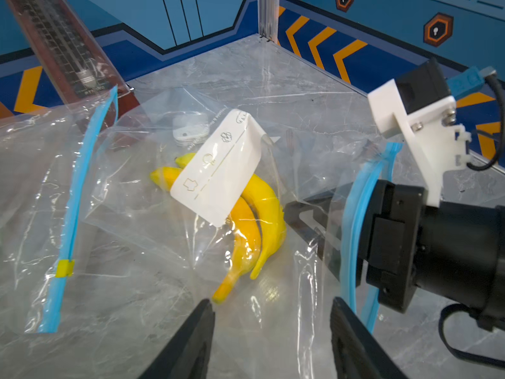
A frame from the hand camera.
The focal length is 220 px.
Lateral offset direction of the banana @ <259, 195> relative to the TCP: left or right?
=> left
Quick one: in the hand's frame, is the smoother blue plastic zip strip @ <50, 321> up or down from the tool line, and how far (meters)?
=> 0.085 meters down
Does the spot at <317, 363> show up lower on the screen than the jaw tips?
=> yes
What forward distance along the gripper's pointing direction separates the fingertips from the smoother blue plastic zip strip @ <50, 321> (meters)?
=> approx. 0.050 meters
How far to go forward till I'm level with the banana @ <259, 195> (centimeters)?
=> approx. 14.7 centimeters
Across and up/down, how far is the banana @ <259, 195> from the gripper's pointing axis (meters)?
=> 0.016 meters to the left / 0.027 meters down
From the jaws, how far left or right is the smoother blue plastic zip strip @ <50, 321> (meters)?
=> 0.185 meters to the left
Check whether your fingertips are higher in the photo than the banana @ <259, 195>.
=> no
